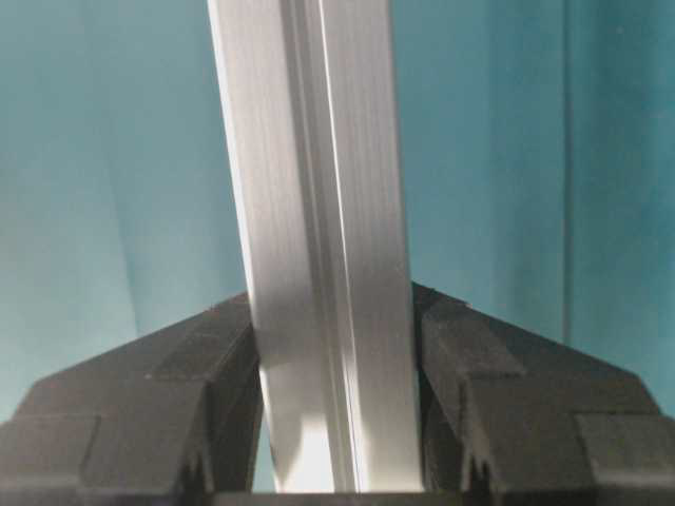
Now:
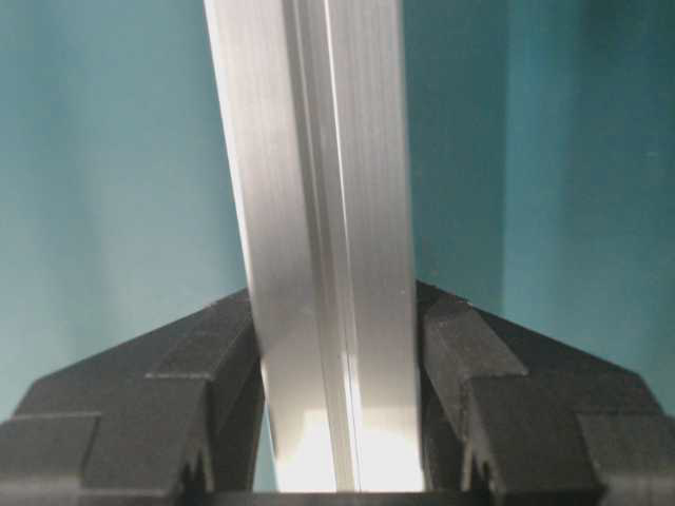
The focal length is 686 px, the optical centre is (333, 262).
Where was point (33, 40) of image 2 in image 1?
[211, 85]
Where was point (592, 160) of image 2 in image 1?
[465, 138]
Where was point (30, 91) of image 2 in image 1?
[207, 108]
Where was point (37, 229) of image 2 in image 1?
[204, 174]
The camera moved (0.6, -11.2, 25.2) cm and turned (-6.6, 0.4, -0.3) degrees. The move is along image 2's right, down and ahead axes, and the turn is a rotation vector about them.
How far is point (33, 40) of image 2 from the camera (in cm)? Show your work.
Same point in image 1: (211, 85)
Lens distortion: small
With the camera's turn undone = (211, 85) rotated by (6.6, -0.4, 0.3) degrees = (203, -3)
Disparity in x = 203 - 33 = 170 px
Pixels from centre = 203 - 333 = -130 px
Depth = (focal length × move right - pixels from centre × move ahead) / disparity = (686 × 0.6 - (-130) × 25.2) / 170 = (411.6 - (-3276)) / 170 = 3687.6 / 170 = 21.7 cm
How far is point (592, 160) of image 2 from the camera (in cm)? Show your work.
Same point in image 1: (465, 138)
Lens distortion: small
With the camera's turn undone = (465, 138) rotated by (6.6, -0.4, 0.3) degrees = (465, 55)
Disparity in x = 465 - 592 = -127 px
Pixels from centre = 465 - 333 = 132 px
Depth = (focal length × move right - pixels from centre × move ahead) / disparity = (686 × 0.6 - 132 × 25.2) / (-127) = (411.6 - 3326.4) / (-127) = -2914.8 / (-127) = 23.0 cm
